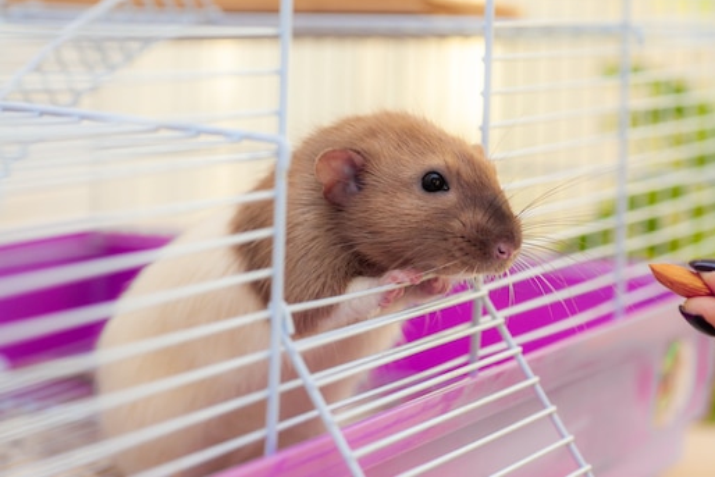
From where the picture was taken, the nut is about 0.393 m away.
